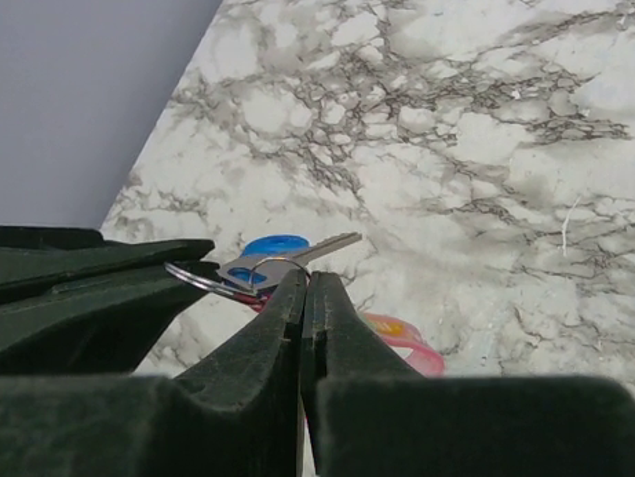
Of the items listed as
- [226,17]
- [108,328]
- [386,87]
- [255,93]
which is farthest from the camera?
[226,17]

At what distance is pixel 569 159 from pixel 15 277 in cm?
33.2

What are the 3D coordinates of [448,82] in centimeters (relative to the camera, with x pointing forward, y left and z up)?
(44.1, -10.9, 13.0)

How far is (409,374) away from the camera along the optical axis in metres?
0.08

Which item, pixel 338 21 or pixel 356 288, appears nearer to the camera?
pixel 356 288

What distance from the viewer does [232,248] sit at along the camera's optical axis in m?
0.53

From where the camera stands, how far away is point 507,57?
1.364ft

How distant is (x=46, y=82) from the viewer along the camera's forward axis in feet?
2.10

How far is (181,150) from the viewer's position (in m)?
0.64

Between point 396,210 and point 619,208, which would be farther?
point 396,210

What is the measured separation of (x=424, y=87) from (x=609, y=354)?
0.26m

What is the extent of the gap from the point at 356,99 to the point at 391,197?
0.386 ft

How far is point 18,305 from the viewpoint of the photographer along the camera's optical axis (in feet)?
0.51

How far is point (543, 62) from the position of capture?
0.40 meters

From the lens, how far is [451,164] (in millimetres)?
412

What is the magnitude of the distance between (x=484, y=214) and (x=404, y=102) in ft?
0.45

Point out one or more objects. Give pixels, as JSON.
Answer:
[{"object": "blue-headed key", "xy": [274, 248]}]

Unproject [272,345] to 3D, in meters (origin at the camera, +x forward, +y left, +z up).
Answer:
(0.093, 0.008, -0.018)
